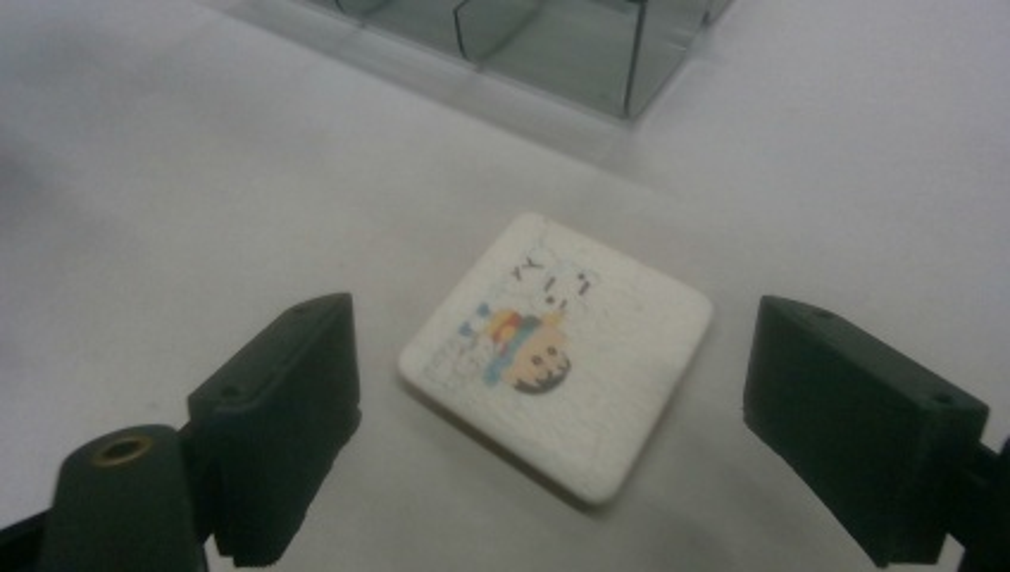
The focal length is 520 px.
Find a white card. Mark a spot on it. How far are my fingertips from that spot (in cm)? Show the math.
Where the fingertips would meet: pixel (545, 316), depth ≈ 11.2 cm
White card: pixel (549, 353), depth ≈ 12.6 cm
Ahead = object depth - fingertip depth = 12.6 - 11.2 = 1.4 cm
Right of the fingertips ≈ 0.2 cm
Down from the fingertips ≈ 1.0 cm
Straight-line distance = √(ahead² + right² + down²) = √(1.4² + 0.2² + 1.0²) = 1.7 cm
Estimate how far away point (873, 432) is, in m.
0.067
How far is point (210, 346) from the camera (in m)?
0.137
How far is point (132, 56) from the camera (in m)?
0.207
